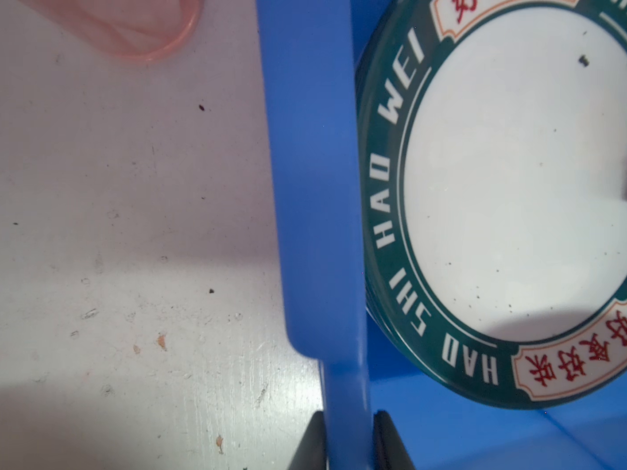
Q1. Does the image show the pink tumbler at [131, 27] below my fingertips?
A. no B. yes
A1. A.

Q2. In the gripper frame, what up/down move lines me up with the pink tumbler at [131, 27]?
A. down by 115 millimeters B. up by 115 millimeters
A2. B.

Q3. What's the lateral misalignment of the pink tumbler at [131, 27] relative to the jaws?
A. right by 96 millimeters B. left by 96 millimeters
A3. B.

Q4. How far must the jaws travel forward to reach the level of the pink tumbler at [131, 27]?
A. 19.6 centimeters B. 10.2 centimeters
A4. B.

